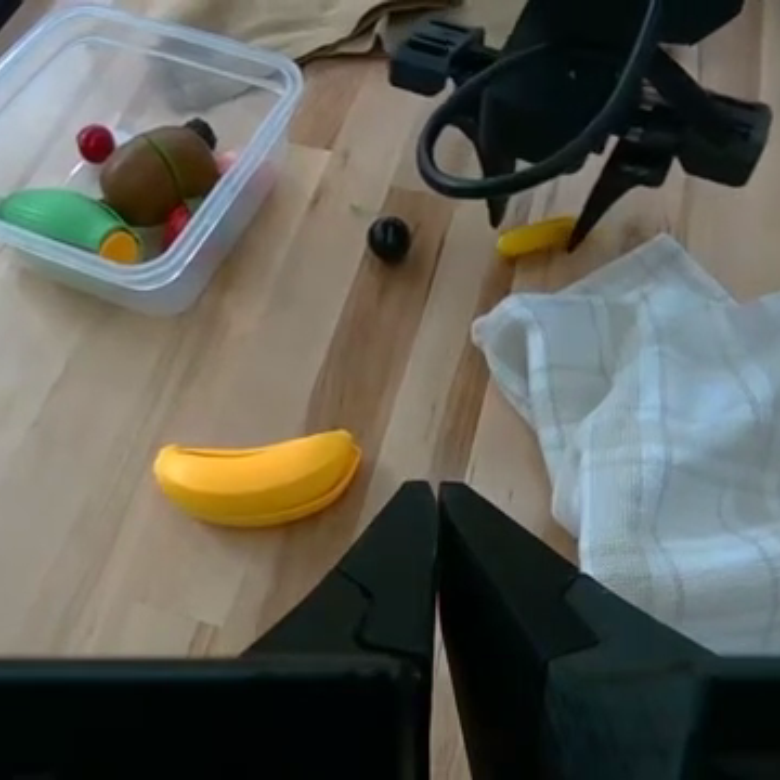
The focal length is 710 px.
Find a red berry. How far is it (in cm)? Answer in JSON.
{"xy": [96, 137], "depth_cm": 42.4}
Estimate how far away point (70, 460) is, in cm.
35.4
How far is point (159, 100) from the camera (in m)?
0.473
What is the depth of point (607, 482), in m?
0.265
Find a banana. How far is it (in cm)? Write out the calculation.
Position in the image: (250, 488)
Edge pixels: (162, 490), (354, 473)
Span in the image = sqrt((354 - 162)^2 + (490 - 473)^2) = 193 px
Physical span ≈ 8.8 cm
Depth = focal length * physical span / span in the image = 710 * 8.8 / 193 = 32.4 cm
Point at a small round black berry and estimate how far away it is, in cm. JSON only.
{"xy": [388, 235], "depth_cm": 39.8}
